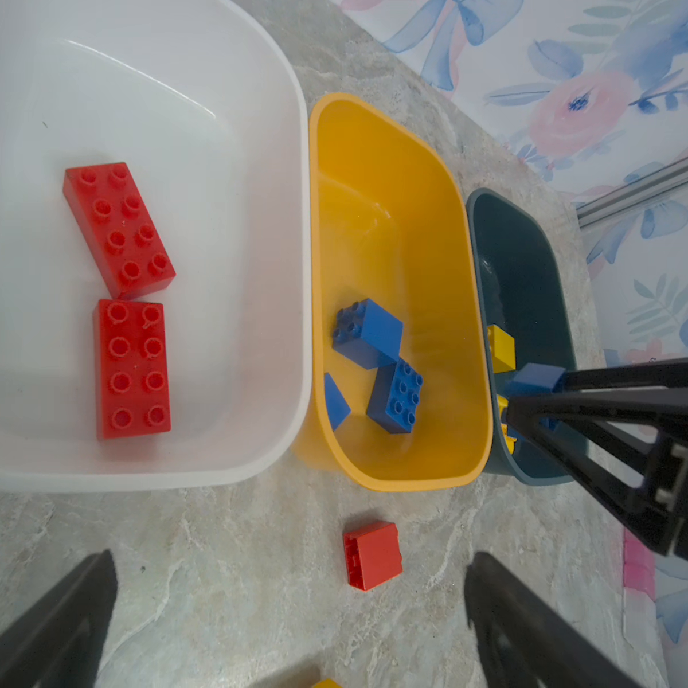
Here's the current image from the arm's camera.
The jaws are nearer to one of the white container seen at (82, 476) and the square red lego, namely the white container.
